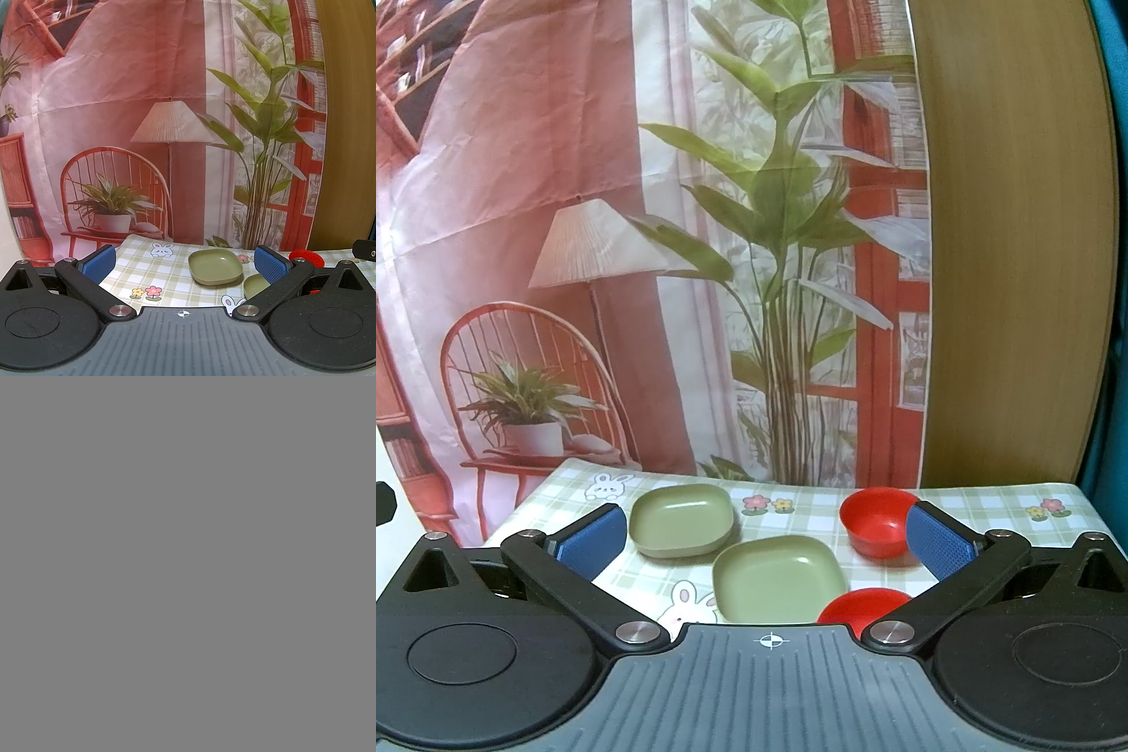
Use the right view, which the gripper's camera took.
Measure the straight-line distance from the tablecloth seen at [821, 510] to the printed backdrop seen at [612, 289]. [centimetres]

around 45.8 cm

What is the distance between the camera and the printed backdrop seen at [612, 289] (centimetres)?

around 63.1 cm

What is the depth value of the wooden panel seen at [1017, 260] (centimetres)?

around 53.9 cm

Please tell me the depth of the tablecloth seen at [821, 510] as seen from the camera. [centimetres]

around 61.4 cm

Does the gap between the lens and the surface at [427, 266] exceed 160 cm?

no

How far is the surface at [703, 176] from where the picture was taken (centimetres)?

around 55.1 cm

Hey, which is nearer the camera, the surface at [929, 305] or the surface at [735, 356]?

the surface at [929, 305]

